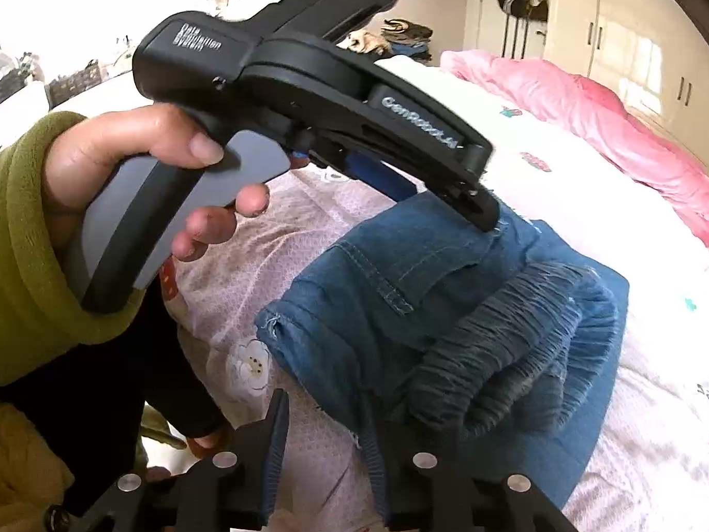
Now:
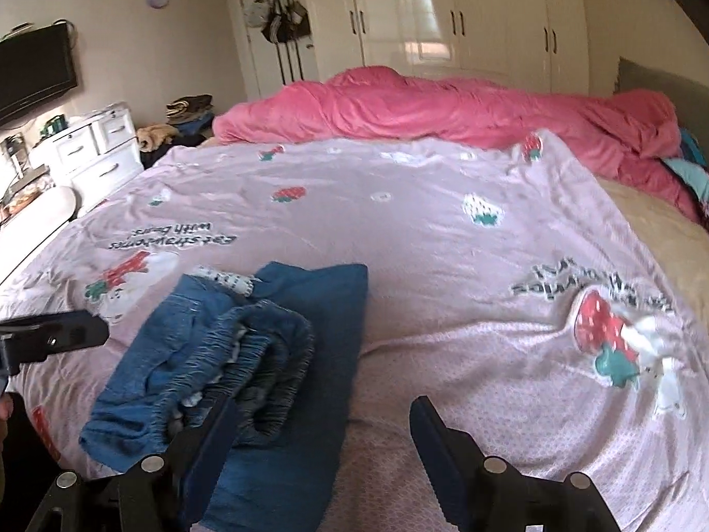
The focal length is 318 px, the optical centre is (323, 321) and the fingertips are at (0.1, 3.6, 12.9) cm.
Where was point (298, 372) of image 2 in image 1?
[596, 368]
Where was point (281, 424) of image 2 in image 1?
[568, 419]
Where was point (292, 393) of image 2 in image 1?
[588, 389]
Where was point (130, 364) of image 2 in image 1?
[399, 242]
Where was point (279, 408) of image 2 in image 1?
[570, 399]
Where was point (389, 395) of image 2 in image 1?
[623, 430]
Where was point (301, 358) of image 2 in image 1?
[597, 354]
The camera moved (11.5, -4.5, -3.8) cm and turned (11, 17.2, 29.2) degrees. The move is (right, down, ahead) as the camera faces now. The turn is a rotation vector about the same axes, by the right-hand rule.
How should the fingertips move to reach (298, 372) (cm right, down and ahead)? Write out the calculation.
Match in image 1: (596, 368)
Lens distortion: too large to triangulate
Estimated depth ≈ 19.4 cm
Right of the camera = (x - centre x) * depth / focal length = (298 - 323) * 19.4 / 318 = -1.5 cm
Down from the camera = (y - centre y) * depth / focal length = (372 - 321) * 19.4 / 318 = 3.1 cm
Offset = (right, down, depth) - fingertips = (-1.5, 3.1, 19.4) - (0.1, 3.6, 12.9) = (-1.6, -0.5, 6.5) cm
Would closing now pinch that exact spot? no
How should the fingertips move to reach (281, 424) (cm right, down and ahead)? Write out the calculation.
Match in image 1: (568, 419)
Lens distortion: too large to triangulate
Estimated depth ≈ 18.0 cm
Right of the camera ≈ -2.5 cm
Down from the camera ≈ 6.1 cm
Offset = (right, down, depth) - fingertips = (-2.5, 6.1, 18.0) - (0.1, 3.6, 12.9) = (-2.6, 2.5, 5.1) cm
Would closing now pinch that exact spot? no
